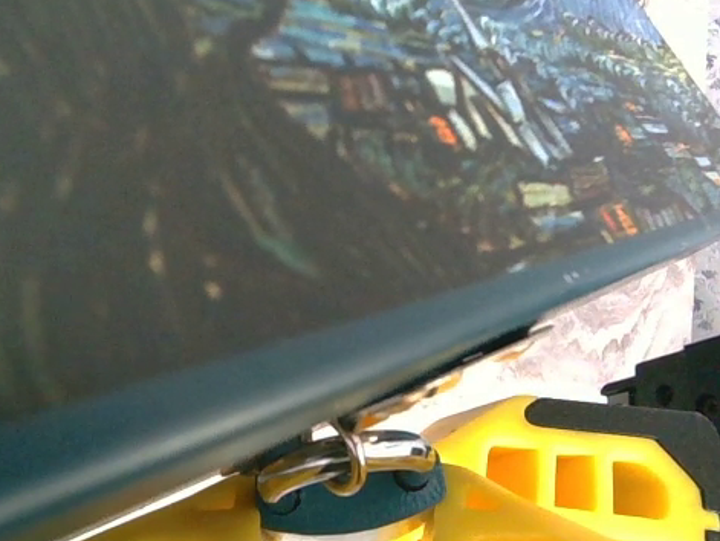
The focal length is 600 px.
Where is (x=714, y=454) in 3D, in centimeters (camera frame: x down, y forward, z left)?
(3.7, 12.1, -7.1)

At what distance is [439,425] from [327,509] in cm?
6.1

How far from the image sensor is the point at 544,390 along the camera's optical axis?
348mm

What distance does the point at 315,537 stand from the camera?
0.238 feet

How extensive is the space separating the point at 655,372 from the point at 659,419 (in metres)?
0.046

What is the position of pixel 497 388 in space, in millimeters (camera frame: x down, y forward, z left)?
(61, 310, -70)

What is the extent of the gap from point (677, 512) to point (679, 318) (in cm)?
46.2

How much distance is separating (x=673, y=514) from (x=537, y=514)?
0.055 metres

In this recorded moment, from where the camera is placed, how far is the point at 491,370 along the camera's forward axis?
0.303 m

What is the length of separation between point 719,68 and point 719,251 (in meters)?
0.170

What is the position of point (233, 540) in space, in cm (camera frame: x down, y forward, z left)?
(3.1, 6.8, 1.5)

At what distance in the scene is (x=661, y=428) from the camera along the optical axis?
12.1 cm

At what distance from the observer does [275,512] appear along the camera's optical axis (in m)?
0.075

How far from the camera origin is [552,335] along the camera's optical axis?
34.8 centimetres

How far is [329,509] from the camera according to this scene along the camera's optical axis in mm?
75

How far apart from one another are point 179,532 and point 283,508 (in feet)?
0.043

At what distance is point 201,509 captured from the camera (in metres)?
0.075

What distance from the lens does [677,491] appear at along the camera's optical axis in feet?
0.378
